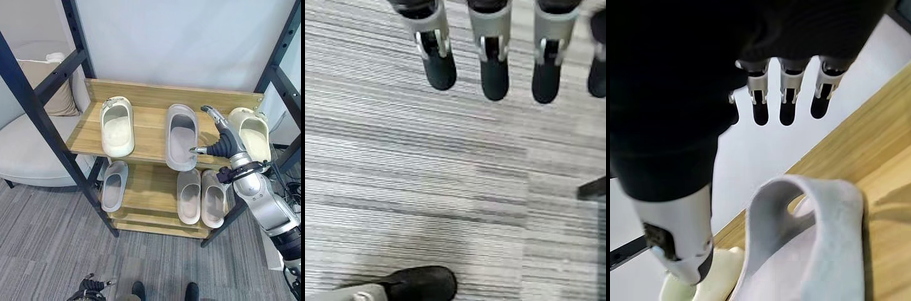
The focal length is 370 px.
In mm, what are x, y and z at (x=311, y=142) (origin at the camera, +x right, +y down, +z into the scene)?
(-213, -12, 639)

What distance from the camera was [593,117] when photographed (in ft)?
2.19

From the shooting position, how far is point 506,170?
63.7 centimetres

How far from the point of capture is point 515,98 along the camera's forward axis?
0.67 meters

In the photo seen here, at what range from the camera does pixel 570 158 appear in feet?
2.12

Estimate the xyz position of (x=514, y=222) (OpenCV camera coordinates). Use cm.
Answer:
(9.8, 12.3, 61.7)

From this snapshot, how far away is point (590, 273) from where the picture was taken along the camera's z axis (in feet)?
1.97

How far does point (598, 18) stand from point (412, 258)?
0.58 m

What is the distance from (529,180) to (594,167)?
12.8 centimetres

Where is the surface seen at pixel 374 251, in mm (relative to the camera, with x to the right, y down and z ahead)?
(-118, 155, 603)

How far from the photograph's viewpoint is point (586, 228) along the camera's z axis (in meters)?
0.62

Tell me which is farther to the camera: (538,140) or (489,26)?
(538,140)

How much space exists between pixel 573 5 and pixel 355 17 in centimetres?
65.4

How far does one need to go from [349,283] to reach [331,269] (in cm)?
3.3

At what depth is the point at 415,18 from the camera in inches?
4.79

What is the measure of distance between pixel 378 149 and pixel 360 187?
0.212 feet

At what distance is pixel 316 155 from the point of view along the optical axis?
0.64 m

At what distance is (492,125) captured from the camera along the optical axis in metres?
0.66

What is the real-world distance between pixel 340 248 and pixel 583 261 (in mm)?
383

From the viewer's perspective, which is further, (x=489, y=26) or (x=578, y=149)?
(x=578, y=149)
